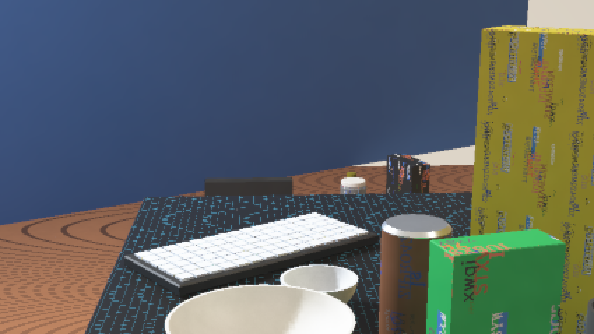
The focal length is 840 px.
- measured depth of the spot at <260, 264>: 993 millimeters
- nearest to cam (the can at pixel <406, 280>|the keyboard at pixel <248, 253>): the can
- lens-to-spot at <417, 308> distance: 772 millimeters
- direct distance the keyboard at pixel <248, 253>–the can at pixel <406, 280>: 298 millimeters
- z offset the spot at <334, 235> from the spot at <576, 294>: 326 millimeters
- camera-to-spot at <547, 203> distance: 765 millimeters
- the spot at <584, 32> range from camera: 730 millimeters
